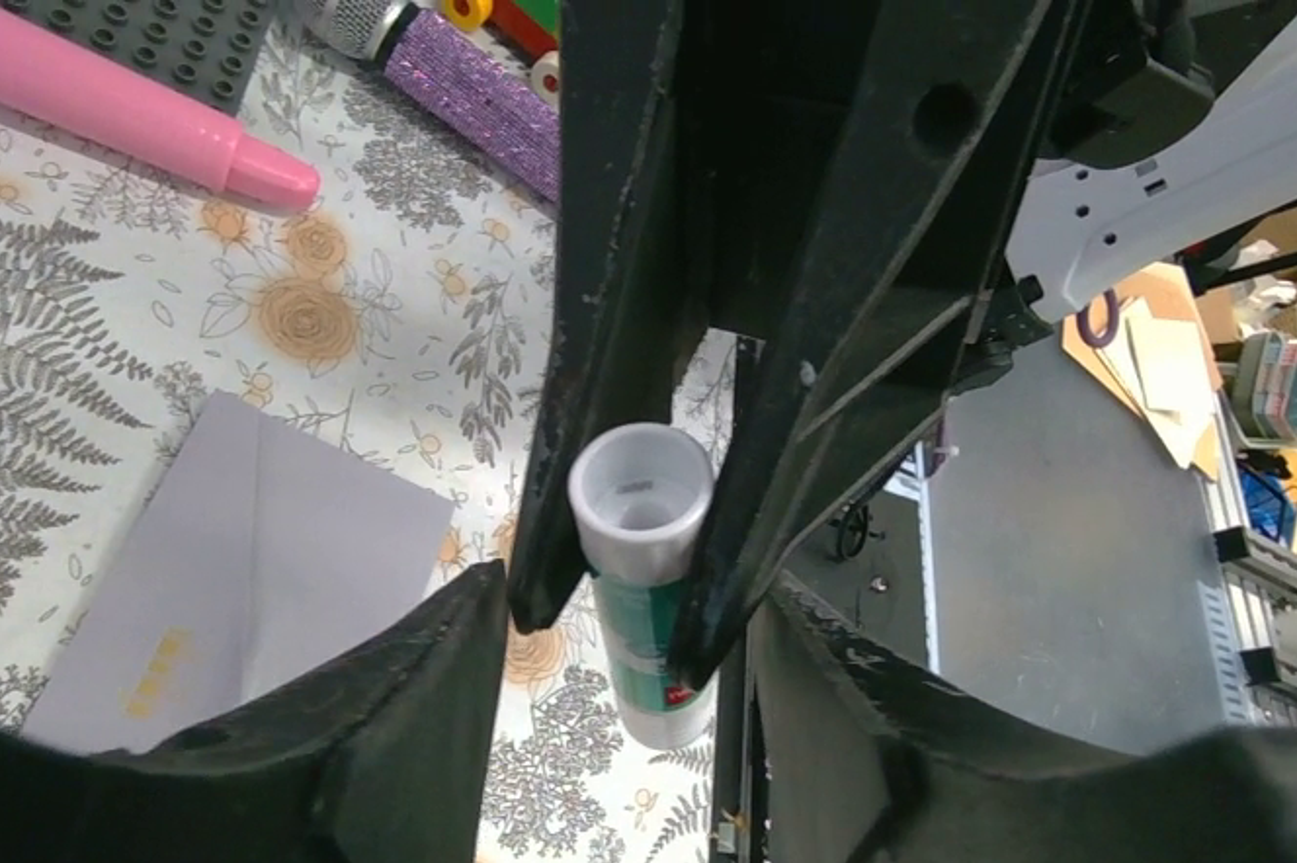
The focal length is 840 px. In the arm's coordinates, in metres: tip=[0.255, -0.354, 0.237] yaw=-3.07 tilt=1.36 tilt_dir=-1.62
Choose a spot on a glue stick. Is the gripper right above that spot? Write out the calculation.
Glue stick: at (641, 473)
Where the gripper would land: (624, 583)
Error right in the image ~ -0.017 m, ignoring height (the point only appears right of the landing spot because of the viewpoint)
Error up in the image ~ 0.003 m
Image right, in the arm's axes = (cos(yaw), sin(yaw)) = (cos(-3.07), sin(-3.07)) = (-0.997, -0.072)
Image up, in the arm's axes = (-sin(yaw), cos(yaw)) = (0.072, -0.997)
Move = error right * image right + error up * image up = -0.017 * (-0.997, -0.072) + 0.003 * (0.072, -0.997) = (0.017, -0.002) m
Goal = tip + move = (0.255, -0.354) + (0.017, -0.002) = (0.272, -0.356) m
Length of the move = sqrt(0.017**2 + (-0.002)**2) = 0.017 m
Lined up (within 0.02 m)? 0.017 < 0.02, so yes
